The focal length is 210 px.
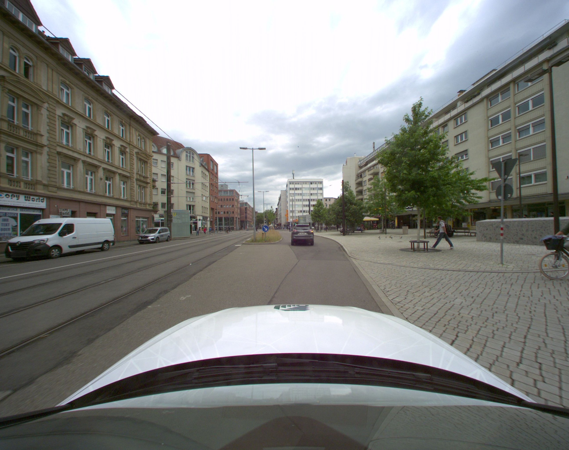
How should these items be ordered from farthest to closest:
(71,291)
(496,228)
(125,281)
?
(496,228) → (125,281) → (71,291)

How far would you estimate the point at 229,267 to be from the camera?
7.77 metres

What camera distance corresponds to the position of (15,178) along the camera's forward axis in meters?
14.7

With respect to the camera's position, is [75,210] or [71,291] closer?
[71,291]

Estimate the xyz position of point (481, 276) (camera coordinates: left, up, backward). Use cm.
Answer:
(-547, -146, -603)

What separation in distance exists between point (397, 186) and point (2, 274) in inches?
699

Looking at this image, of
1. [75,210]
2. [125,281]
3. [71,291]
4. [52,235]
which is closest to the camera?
[71,291]

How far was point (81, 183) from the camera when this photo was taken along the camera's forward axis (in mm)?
19488

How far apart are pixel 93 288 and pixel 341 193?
31.0 meters

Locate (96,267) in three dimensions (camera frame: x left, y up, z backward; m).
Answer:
(7.78, -1.73, -8.63)

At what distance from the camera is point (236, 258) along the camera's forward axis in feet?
32.8

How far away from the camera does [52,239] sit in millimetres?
12146

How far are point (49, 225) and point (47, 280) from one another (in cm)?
1090

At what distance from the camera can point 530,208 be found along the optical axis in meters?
26.3

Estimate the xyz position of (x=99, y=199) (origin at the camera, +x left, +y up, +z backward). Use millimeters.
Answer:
(19194, 2442, -21650)

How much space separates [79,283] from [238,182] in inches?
946

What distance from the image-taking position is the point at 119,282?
5.94 metres

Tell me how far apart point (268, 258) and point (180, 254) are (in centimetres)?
571

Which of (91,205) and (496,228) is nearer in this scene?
(496,228)

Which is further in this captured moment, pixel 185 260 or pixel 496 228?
pixel 496 228

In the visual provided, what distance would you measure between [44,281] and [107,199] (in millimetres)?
20810

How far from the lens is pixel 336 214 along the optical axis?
31755 millimetres

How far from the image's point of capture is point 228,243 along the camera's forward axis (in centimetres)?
2004
